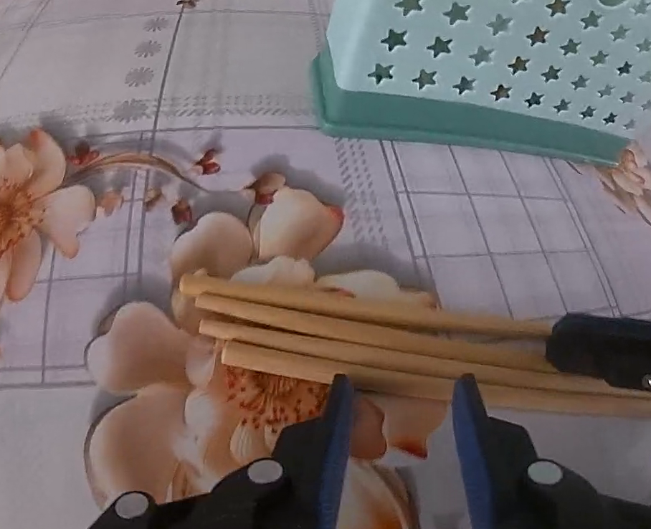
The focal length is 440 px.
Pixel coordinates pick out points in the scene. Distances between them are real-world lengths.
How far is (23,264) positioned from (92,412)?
0.060 meters

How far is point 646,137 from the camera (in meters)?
0.259

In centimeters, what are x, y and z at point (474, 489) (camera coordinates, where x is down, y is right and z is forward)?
(4.6, 2.9, 7.8)

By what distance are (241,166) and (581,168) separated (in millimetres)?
181

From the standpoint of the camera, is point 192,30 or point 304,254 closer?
point 304,254

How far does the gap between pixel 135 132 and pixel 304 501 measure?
0.153 m

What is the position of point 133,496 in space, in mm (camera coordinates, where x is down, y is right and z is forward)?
(42, -38, 69)

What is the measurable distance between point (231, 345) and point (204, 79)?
12.7 cm

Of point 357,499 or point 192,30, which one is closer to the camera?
point 357,499

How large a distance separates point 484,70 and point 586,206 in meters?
0.094

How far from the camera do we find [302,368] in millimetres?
128

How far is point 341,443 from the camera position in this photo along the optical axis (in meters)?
0.092

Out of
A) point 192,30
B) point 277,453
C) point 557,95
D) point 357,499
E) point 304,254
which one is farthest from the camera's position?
point 192,30

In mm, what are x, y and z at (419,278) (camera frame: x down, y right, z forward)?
(5, 34, 155)

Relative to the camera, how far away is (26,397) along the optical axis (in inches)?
4.27

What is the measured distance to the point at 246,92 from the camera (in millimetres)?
188

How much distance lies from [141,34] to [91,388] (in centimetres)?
18.0

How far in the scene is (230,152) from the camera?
0.553ft

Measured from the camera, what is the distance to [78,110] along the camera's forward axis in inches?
6.55

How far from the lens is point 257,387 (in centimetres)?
12.5

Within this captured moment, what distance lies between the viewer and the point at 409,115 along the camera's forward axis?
0.588 ft

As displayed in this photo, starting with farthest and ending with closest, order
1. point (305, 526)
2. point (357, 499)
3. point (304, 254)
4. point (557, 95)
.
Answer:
point (557, 95) > point (304, 254) > point (357, 499) > point (305, 526)

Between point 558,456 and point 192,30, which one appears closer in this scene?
point 558,456
